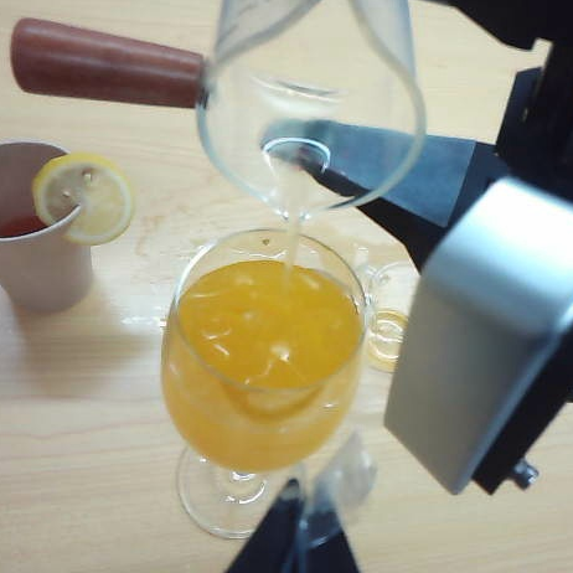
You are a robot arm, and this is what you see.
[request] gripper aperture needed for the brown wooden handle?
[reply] 1.6 cm
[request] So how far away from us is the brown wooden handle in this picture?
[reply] 14.2 cm
